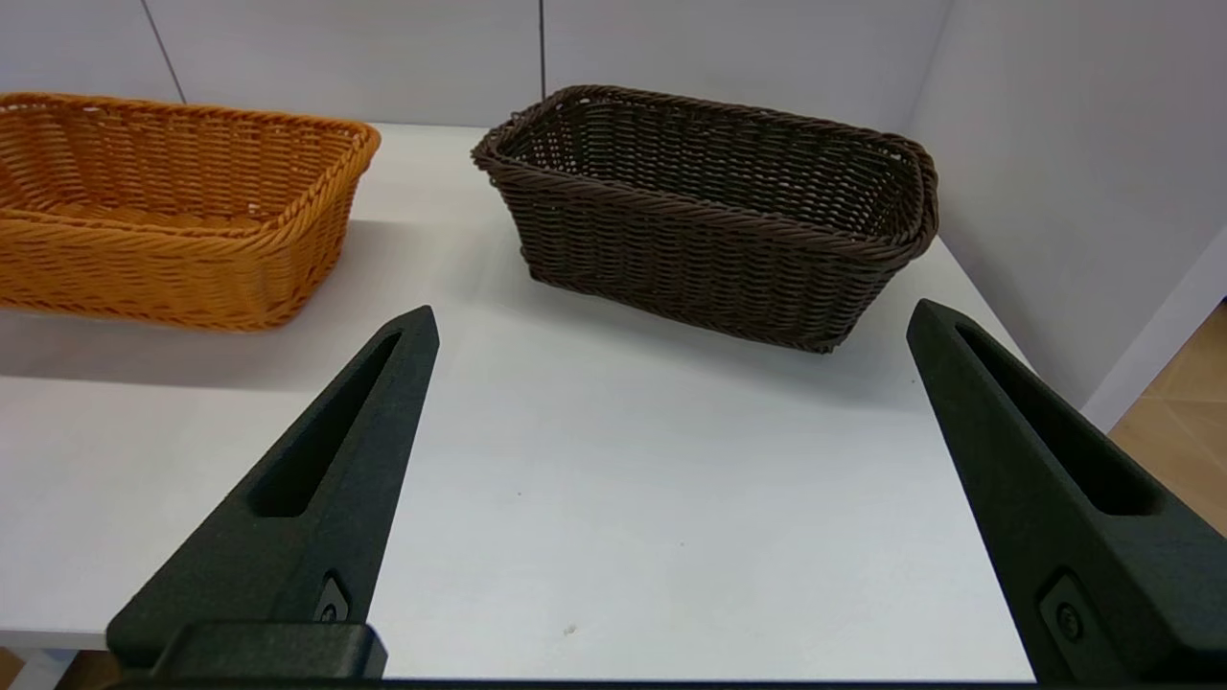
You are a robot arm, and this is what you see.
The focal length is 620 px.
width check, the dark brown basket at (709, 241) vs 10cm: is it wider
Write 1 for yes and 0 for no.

1

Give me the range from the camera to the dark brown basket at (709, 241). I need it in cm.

36.3cm

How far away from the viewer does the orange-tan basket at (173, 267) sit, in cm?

36.6cm

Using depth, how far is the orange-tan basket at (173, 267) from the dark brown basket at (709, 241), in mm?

320mm

